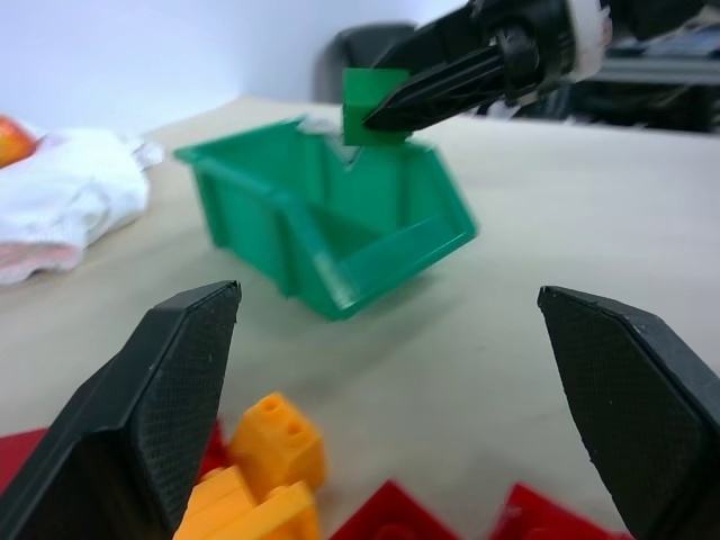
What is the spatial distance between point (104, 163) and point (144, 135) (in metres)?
0.235

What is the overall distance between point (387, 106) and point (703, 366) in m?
0.195

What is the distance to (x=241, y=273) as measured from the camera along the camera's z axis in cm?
30.9

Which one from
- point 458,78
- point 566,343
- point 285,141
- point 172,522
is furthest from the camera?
point 285,141

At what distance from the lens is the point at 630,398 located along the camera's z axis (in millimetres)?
69

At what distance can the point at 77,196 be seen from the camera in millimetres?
347

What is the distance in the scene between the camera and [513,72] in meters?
0.205

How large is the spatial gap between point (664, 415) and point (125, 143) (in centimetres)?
51.8

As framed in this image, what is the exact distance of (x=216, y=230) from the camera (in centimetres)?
32.6

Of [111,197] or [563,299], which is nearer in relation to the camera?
[563,299]

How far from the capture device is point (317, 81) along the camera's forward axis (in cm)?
85.3

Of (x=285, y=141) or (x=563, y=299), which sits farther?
(x=285, y=141)

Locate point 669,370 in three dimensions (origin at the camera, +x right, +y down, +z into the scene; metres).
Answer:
(0.045, 0.015, 0.064)

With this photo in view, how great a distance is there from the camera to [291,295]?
0.276 metres

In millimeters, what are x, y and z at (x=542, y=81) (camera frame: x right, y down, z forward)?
(89, -92, 213)

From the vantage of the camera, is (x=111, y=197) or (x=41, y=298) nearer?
(x=41, y=298)

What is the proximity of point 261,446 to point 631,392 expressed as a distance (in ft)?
0.418

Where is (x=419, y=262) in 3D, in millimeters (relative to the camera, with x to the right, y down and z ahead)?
(33, -5, 247)

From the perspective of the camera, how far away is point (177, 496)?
0.218ft

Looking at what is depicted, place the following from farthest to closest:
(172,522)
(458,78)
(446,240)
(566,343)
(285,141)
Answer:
(285,141), (446,240), (458,78), (566,343), (172,522)

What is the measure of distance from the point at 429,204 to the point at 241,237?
13.0 cm

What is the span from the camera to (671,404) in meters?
0.062

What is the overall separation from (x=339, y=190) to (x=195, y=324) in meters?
0.286
